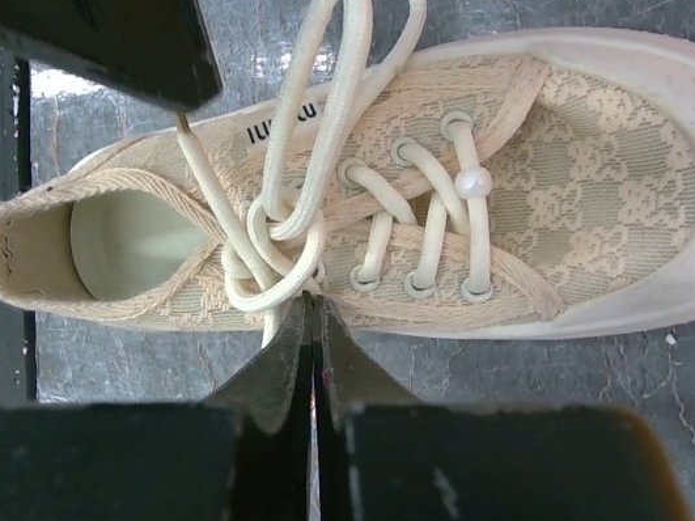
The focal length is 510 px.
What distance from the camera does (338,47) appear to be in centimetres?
20.1

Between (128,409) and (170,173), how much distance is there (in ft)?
0.405

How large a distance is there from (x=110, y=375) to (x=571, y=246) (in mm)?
224

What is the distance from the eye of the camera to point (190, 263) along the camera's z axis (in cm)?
15.4

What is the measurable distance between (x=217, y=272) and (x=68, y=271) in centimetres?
7.8

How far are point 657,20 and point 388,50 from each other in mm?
90

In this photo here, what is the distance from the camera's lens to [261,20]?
209 mm

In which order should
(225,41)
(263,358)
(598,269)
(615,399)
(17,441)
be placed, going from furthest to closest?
(225,41) → (615,399) → (598,269) → (263,358) → (17,441)

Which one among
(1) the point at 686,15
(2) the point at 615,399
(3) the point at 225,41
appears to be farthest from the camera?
(3) the point at 225,41

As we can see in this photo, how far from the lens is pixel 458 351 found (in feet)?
0.666

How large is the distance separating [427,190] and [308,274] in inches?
1.68

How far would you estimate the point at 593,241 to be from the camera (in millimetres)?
144

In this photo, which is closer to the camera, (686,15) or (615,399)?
(686,15)

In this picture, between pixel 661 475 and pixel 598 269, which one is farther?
pixel 598 269

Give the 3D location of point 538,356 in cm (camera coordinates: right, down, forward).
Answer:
(7.1, 3.6, 19.5)

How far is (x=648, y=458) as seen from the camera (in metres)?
0.035

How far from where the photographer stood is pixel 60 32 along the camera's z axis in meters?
0.093

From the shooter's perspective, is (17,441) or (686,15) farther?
(686,15)

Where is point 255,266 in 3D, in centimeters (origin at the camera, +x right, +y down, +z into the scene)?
(-2.5, 0.2, 13.8)

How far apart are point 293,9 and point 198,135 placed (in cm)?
8.4

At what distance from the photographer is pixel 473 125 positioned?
14.3 centimetres

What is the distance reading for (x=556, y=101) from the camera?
0.138 meters

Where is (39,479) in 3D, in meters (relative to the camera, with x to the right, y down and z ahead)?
(-0.019, 0.014, 0.032)
